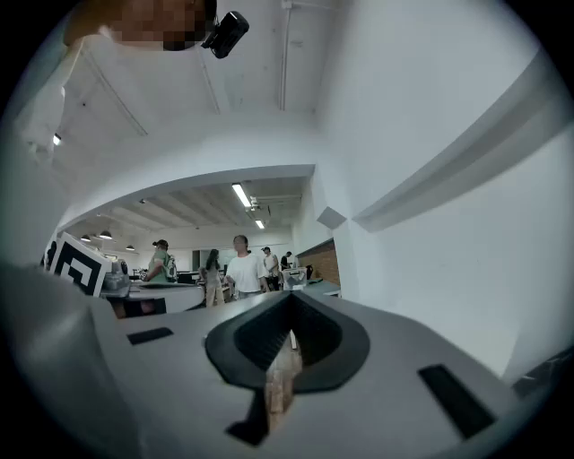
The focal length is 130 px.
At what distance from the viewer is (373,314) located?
0.062 metres

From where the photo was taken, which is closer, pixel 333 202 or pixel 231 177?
pixel 333 202

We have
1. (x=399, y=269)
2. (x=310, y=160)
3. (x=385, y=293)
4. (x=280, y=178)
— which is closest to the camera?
(x=399, y=269)

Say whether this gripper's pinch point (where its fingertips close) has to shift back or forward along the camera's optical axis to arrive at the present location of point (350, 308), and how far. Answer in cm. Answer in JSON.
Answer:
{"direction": "back", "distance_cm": 3.4}

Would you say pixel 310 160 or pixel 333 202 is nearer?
pixel 333 202

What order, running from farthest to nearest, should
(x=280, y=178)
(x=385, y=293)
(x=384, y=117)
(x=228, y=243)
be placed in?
(x=228, y=243)
(x=280, y=178)
(x=385, y=293)
(x=384, y=117)

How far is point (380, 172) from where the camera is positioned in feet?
2.049

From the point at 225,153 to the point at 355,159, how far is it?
1.213m

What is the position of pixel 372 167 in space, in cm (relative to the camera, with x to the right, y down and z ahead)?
(47.5, -34.0, 67.9)

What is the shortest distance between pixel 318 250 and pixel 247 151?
199.9cm

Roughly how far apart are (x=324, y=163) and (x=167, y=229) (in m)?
6.800

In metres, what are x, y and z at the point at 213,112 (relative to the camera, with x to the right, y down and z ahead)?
(-1.065, -1.556, 1.377)

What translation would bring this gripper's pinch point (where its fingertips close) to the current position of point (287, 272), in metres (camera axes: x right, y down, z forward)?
(-0.041, 0.648, 1.835)

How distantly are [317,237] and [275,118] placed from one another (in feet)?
5.623

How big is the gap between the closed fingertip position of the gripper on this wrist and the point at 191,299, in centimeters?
12.8

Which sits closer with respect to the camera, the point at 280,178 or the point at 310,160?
the point at 310,160

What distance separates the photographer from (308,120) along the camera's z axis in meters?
1.403

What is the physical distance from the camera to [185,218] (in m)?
3.794

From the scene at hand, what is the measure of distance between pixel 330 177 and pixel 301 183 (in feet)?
6.306

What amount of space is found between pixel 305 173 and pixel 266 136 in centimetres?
58.2

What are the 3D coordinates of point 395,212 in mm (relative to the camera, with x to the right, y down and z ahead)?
(650, -79, 712)

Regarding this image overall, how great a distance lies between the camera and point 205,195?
2927 mm

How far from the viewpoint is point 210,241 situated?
481.2 centimetres

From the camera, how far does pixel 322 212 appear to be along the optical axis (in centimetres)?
119.7

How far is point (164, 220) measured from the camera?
3.868 meters

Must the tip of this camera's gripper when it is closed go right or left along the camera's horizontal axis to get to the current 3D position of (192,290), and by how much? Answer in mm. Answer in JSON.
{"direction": "left", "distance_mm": 118}

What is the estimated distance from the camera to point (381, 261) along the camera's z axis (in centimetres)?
86.8
